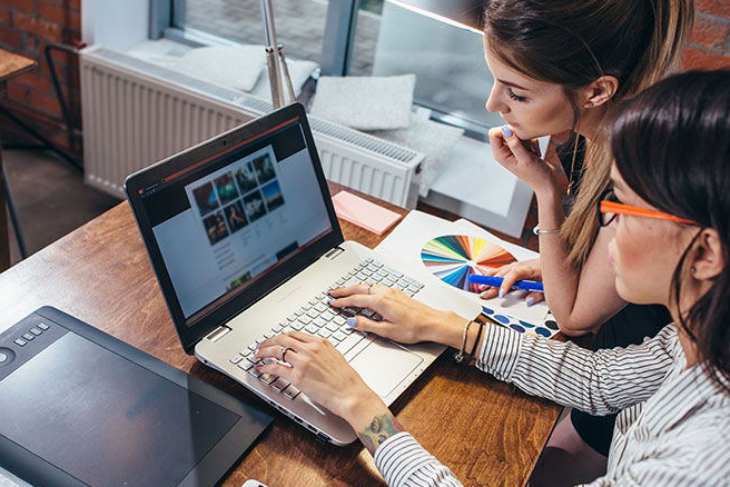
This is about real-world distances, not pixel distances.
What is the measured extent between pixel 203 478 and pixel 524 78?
2.55 ft

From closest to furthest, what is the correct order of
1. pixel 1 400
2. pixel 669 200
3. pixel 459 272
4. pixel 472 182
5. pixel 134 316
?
pixel 669 200 < pixel 1 400 < pixel 134 316 < pixel 459 272 < pixel 472 182

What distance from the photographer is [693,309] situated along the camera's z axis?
2.50 feet

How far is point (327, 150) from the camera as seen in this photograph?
2.22 m

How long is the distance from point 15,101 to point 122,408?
2526 mm

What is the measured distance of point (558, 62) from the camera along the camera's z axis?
3.85 ft

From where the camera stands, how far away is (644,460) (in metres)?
0.76

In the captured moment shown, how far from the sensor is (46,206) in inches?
108

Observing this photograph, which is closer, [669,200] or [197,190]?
[669,200]

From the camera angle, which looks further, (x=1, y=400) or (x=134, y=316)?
(x=134, y=316)

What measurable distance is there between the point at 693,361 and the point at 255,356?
21.5 inches

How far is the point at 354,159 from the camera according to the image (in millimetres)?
2194

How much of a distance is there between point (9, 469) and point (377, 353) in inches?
19.9

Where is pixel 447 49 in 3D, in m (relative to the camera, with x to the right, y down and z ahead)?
(0.26, -0.62, 2.44)

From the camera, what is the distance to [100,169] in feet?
8.98

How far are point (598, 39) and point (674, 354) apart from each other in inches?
19.1

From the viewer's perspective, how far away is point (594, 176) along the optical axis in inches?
50.7

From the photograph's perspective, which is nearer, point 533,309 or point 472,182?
point 533,309

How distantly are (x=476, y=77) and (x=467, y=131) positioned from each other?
18 centimetres

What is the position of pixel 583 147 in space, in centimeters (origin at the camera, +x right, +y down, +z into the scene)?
(42, -19, 148)

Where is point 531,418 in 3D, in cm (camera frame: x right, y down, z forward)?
(23, 25, 106)

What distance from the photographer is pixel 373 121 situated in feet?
7.61

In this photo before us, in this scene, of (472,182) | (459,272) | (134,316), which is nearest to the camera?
(134,316)
